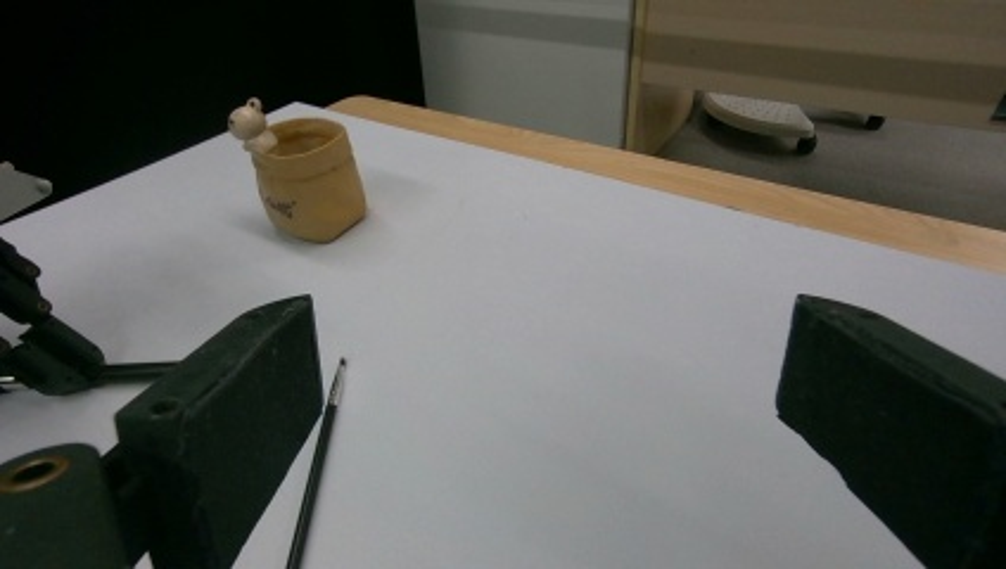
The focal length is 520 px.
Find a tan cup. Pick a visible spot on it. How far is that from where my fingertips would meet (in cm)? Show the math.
Where the fingertips would meet: at (543, 313), depth ≈ 11.2 cm
Tan cup: at (304, 171), depth ≈ 37.5 cm
Forward = object depth − fingertip depth = 37.5 − 11.2 = 26.3 cm
Right of the fingertips ≈ -15.3 cm
Down from the fingertips ≈ -8.8 cm
Total distance = √(forward² + right² + down²) = √(26.3² + (-15.3)² + (-8.8)²) = 31.7 cm
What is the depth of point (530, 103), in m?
1.611
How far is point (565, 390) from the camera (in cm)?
28.4
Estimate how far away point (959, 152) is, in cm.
163.0
